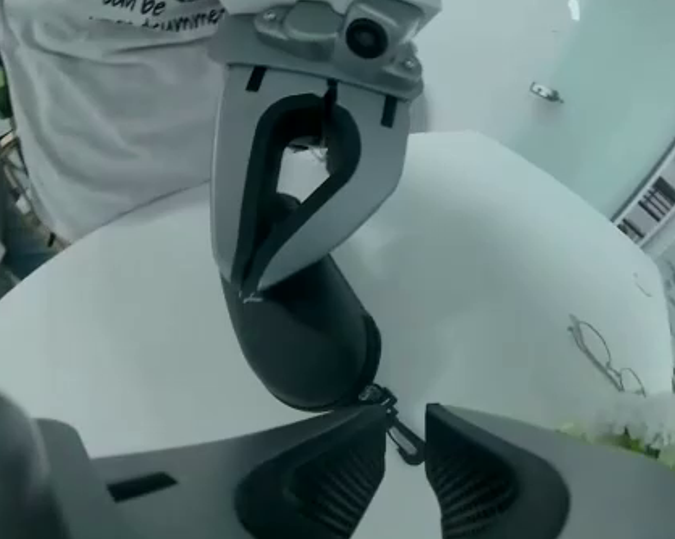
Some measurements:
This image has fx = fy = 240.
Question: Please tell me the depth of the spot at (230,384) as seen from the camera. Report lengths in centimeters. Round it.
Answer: 16 centimeters

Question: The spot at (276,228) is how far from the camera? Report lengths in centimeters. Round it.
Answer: 13 centimeters

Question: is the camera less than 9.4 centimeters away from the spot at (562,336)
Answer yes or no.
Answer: no

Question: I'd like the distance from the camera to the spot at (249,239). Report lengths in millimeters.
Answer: 129 millimeters

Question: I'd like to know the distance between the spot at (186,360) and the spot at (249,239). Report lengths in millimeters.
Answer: 110 millimeters

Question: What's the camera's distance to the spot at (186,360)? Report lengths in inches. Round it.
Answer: 7 inches

